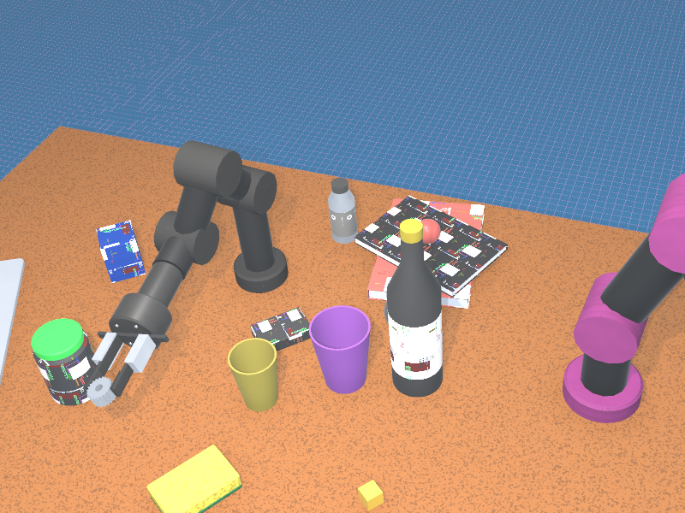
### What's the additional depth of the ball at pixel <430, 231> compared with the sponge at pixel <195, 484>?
roughly 0.29 m

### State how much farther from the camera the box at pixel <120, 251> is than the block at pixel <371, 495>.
roughly 0.36 m

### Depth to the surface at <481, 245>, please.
roughly 1.56 m

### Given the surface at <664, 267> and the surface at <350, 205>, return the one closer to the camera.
the surface at <664, 267>

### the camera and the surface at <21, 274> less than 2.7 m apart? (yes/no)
yes

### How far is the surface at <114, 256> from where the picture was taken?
roughly 1.58 m

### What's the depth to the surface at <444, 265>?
roughly 1.53 m

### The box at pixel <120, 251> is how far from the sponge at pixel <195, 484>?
roughly 0.49 m

